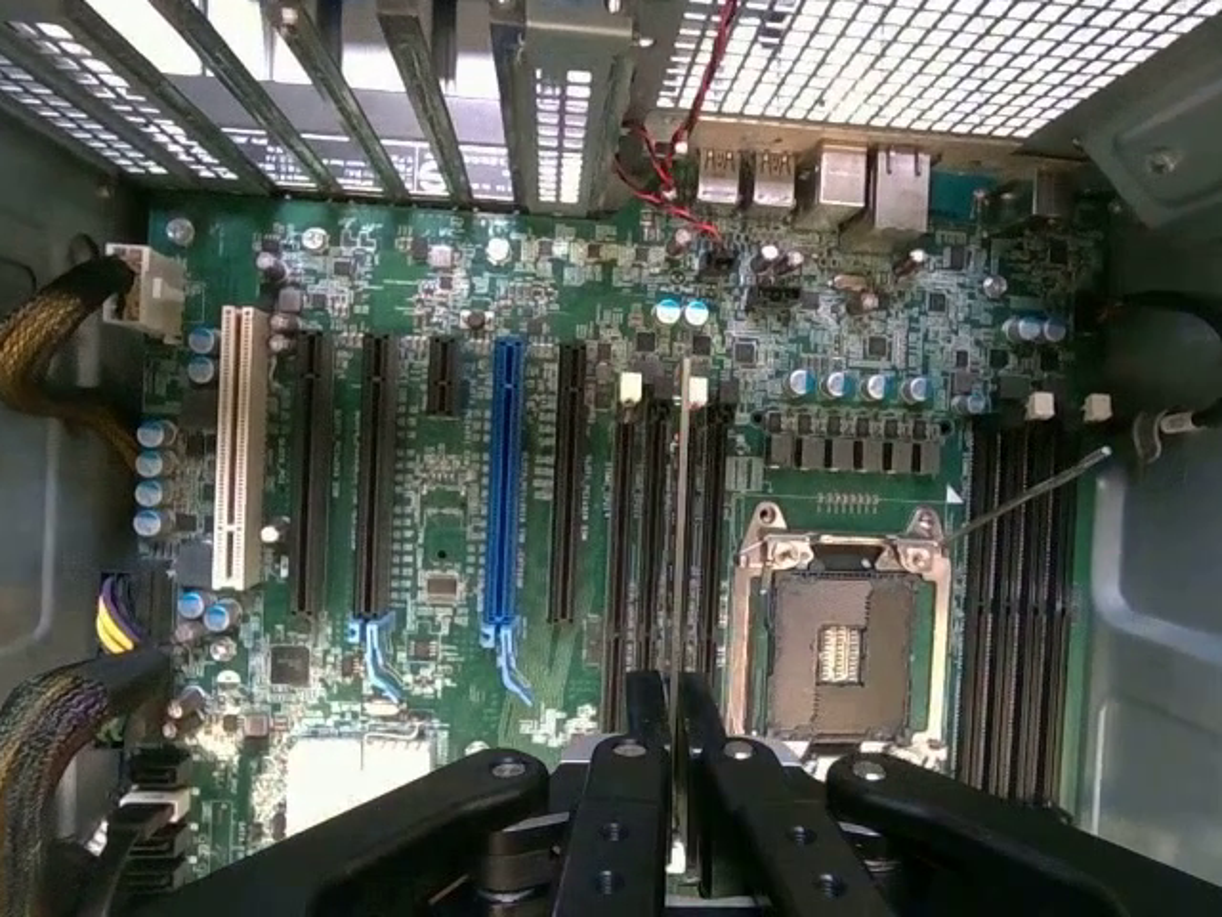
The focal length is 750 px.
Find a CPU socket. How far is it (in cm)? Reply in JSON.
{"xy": [842, 639], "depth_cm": 25.5}
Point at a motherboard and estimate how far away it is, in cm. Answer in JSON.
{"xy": [440, 285], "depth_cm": 24.4}
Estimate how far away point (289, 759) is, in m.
0.242
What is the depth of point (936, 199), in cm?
24.8
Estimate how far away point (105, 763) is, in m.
0.230
